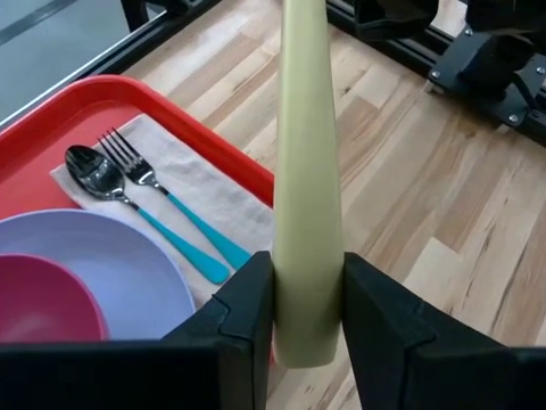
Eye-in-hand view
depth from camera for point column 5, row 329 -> 28.4 centimetres
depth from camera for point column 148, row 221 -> 36.3 centimetres
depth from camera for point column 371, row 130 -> 44.7 centimetres
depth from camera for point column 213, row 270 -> 34.6 centimetres
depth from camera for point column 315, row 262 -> 9.4 centimetres
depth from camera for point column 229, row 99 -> 45.3 centimetres
